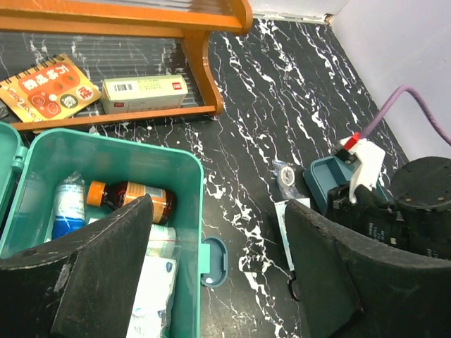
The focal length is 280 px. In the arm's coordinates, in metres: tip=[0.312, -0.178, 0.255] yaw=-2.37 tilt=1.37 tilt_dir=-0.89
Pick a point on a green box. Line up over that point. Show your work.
Green box: pixel (60, 151)
Spot straight below the gripper: (153, 256)
Error right in the image ≈ -0.107 m
Error up in the image ≈ 0.089 m
Image right, in the arm's axes = (cos(yaw), sin(yaw)) = (cos(-2.37), sin(-2.37)) = (-0.717, -0.697)
Image up, in the arm's axes = (-sin(yaw), cos(yaw)) = (0.697, -0.717)
Move = error right · image right + error up · image up = -0.107 · (-0.717, -0.697) + 0.089 · (0.697, -0.717) = (0.139, 0.011) m
New position = tip + move = (0.312, -0.178) + (0.139, 0.011) = (0.451, -0.167) m
Length of the move = √(0.139² + 0.011²) = 0.139 m
Lined up already (within 0.02 m)? 0.139 ≥ 0.02, so no
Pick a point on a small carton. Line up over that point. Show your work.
Small carton: pixel (143, 93)
Spot straight below the gripper: (153, 256)
Error right in the image ≈ -0.037 m
Error up in the image ≈ 0.214 m
Image right, in the arm's axes = (cos(yaw), sin(yaw)) = (cos(-2.37), sin(-2.37)) = (-0.717, -0.697)
Image up, in the arm's axes = (-sin(yaw), cos(yaw)) = (0.697, -0.717)
Move = error right · image right + error up · image up = -0.037 · (-0.717, -0.697) + 0.214 · (0.697, -0.717) = (0.176, -0.128) m
New position = tip + move = (0.312, -0.178) + (0.176, -0.128) = (0.488, -0.306) m
Length of the move = √(0.176² + (-0.128)²) = 0.218 m
Lined up already (within 0.02 m)? 0.218 ≥ 0.02, so no
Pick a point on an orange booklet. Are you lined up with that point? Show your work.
Orange booklet: pixel (53, 89)
Spot straight below the gripper: (153, 256)
Error right in the image ≈ -0.151 m
Error up in the image ≈ 0.215 m
Image right, in the arm's axes = (cos(yaw), sin(yaw)) = (cos(-2.37), sin(-2.37)) = (-0.717, -0.697)
Image up, in the arm's axes = (-sin(yaw), cos(yaw)) = (0.697, -0.717)
Move = error right · image right + error up · image up = -0.151 · (-0.717, -0.697) + 0.215 · (0.697, -0.717) = (0.258, -0.049) m
New position = tip + move = (0.312, -0.178) + (0.258, -0.049) = (0.570, -0.227) m
Length of the move = √(0.258² + (-0.049)²) = 0.263 m
Lined up (within 0.02 m)? 0.263 ≥ 0.02, so no
